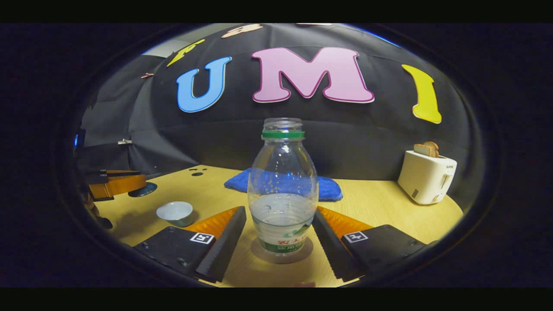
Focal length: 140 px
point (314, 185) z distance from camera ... 5.0 in
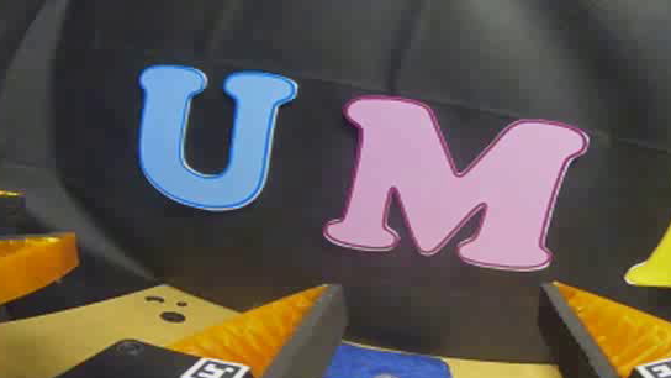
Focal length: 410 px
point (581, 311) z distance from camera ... 4.3 in
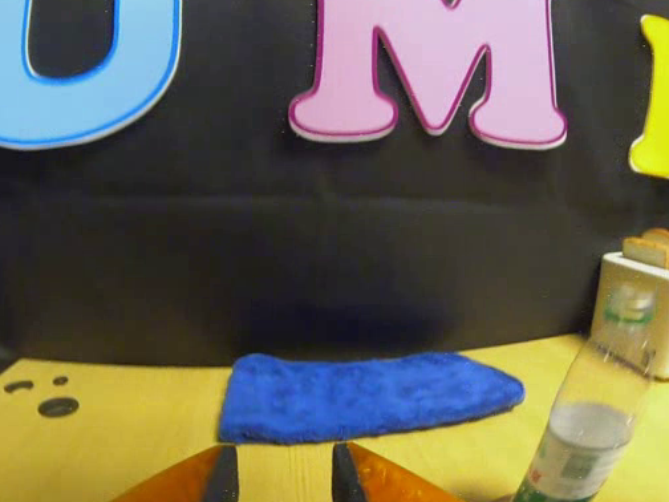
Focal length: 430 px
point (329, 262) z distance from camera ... 18.9 in
